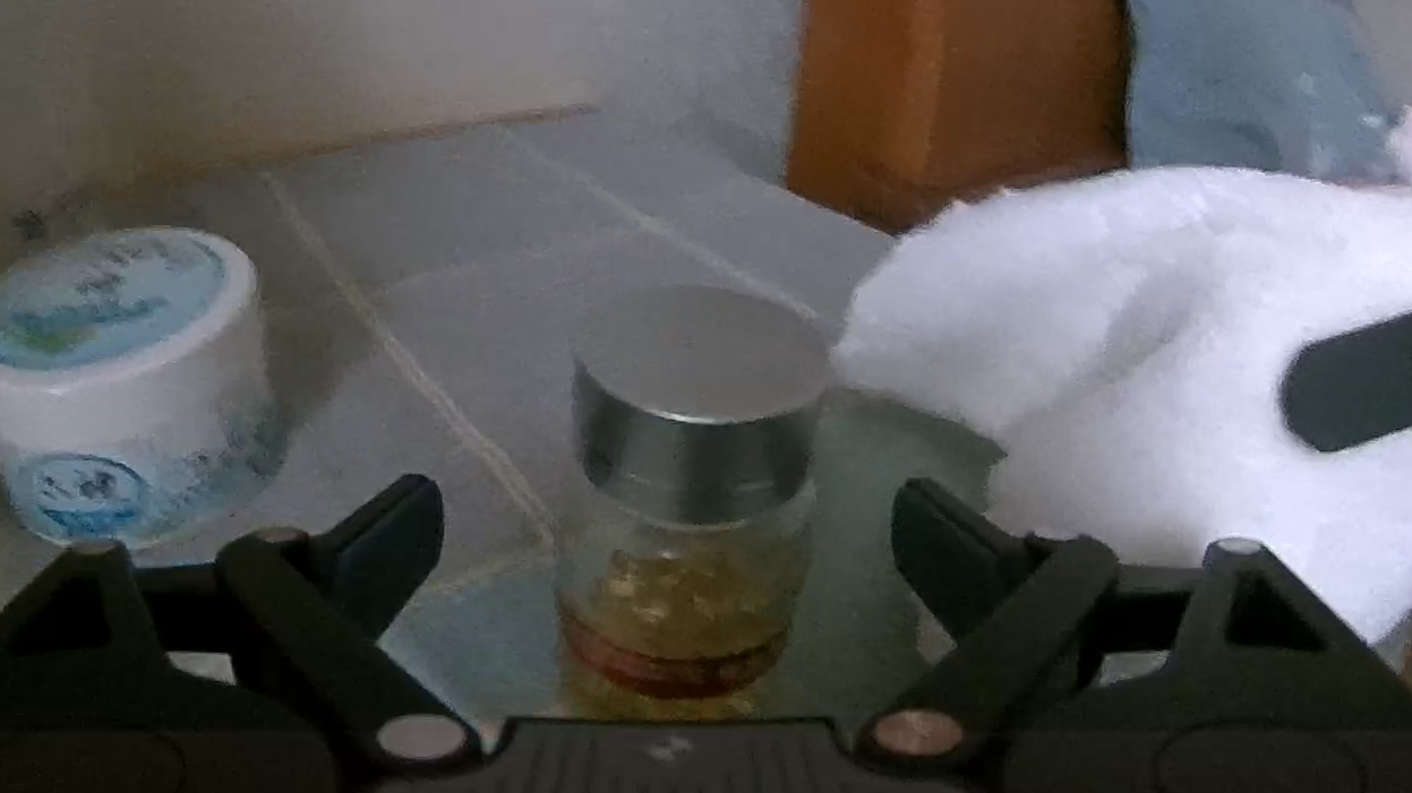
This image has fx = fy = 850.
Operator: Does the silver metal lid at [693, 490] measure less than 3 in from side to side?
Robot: Yes.
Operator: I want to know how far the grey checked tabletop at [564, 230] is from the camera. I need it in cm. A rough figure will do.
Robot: About 40 cm.
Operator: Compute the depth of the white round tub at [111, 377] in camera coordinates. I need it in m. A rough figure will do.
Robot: About 0.17 m.
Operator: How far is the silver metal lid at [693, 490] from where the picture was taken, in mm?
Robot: About 114 mm.
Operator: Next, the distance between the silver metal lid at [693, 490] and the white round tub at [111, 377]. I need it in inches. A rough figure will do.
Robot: About 6 in.
